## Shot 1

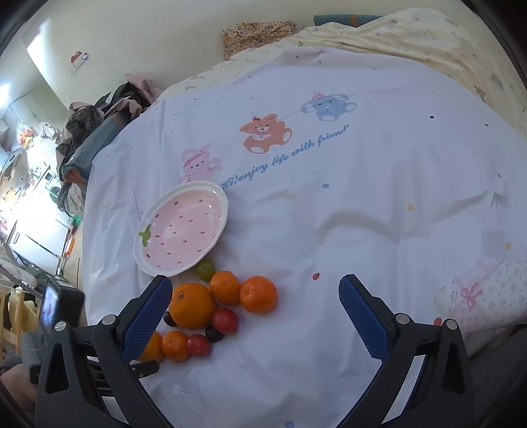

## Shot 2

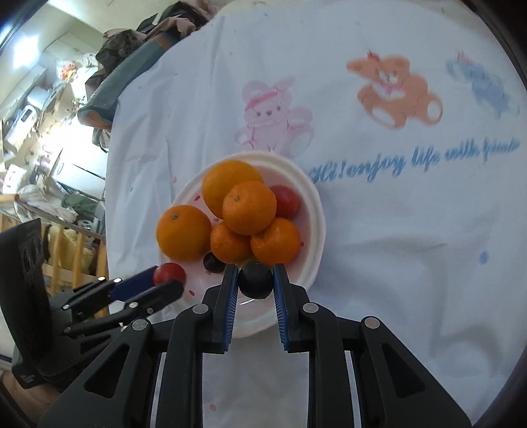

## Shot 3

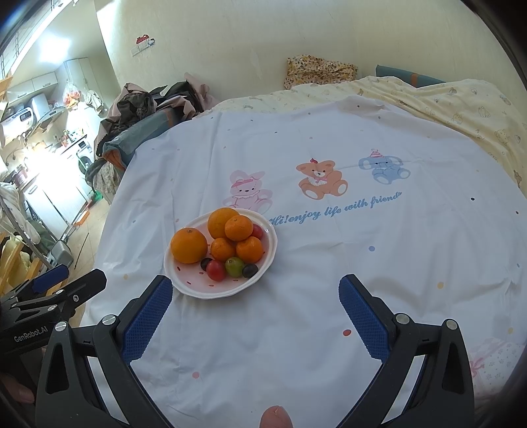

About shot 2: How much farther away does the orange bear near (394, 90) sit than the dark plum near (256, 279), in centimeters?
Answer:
3.8 cm
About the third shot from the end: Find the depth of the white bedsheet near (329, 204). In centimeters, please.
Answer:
26.4 cm
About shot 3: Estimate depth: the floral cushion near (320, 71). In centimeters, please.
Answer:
122.3 cm
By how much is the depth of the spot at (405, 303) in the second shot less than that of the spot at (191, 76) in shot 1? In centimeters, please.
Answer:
111.7 cm
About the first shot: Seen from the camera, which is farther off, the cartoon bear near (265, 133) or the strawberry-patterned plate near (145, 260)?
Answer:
the cartoon bear
